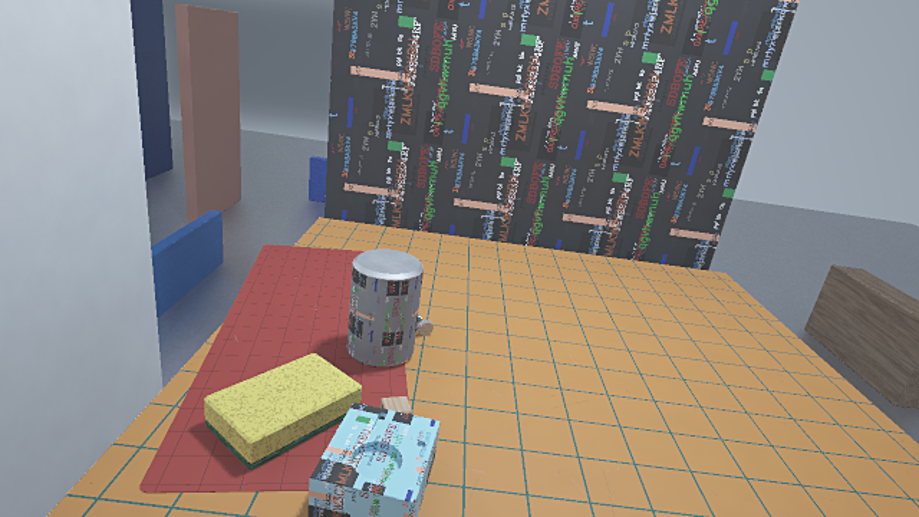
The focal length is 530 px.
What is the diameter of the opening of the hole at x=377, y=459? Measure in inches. Approx. 1.5 inches
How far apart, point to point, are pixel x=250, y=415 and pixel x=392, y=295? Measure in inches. Approx. 6.7 inches
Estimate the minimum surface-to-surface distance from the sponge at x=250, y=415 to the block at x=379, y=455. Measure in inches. Approx. 0.8 inches
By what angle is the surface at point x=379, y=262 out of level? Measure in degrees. Approx. 0°
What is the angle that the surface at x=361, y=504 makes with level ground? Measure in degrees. Approx. 90°
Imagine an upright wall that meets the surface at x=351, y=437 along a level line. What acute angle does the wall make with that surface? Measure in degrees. Approx. 90°
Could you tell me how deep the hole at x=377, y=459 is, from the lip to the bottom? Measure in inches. Approx. 0.3 inches
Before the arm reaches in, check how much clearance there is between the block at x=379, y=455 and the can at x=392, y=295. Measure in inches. Approx. 4.2 inches
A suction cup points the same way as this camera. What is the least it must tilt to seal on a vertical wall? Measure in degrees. Approx. 22°
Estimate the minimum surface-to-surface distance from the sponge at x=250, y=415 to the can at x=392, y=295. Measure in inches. Approx. 1.9 inches
